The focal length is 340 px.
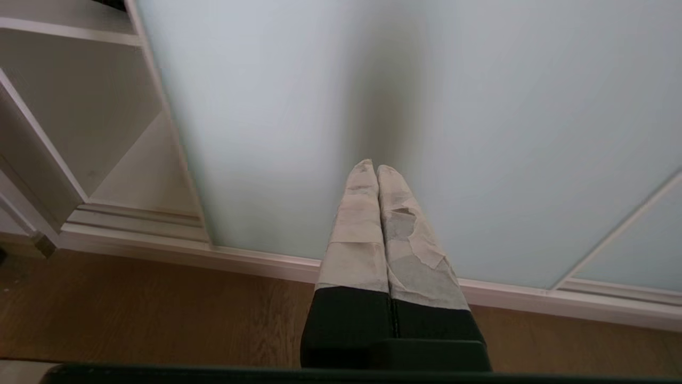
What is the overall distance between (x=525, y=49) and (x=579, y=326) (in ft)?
2.42

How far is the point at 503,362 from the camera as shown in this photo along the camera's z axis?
2.459ft

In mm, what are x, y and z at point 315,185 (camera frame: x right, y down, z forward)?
(-46, -16, 597)

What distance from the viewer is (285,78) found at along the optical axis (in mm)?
457

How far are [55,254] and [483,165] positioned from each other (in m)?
0.94

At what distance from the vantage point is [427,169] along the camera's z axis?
0.55 metres

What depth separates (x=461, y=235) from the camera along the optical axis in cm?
66.5

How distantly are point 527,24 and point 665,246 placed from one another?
57.2 centimetres

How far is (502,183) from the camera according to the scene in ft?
1.82

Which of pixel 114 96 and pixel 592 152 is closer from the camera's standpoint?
pixel 592 152

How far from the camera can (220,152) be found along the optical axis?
0.57 metres

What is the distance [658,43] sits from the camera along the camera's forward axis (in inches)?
14.95

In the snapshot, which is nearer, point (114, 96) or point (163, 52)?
point (163, 52)

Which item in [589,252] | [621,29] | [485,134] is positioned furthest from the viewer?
[589,252]

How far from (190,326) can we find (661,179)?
34.92 inches

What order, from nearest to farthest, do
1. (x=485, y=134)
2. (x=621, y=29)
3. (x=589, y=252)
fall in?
1. (x=621, y=29)
2. (x=485, y=134)
3. (x=589, y=252)

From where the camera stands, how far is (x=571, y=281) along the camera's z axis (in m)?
0.77

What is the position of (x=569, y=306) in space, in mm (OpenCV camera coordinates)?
(531, 263, 798)

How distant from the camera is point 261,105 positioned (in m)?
0.49

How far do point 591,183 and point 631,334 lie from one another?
1.807ft

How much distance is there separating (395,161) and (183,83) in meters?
0.33

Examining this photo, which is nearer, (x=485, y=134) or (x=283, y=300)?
(x=485, y=134)

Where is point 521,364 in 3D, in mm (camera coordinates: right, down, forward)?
(395, 374, 752)
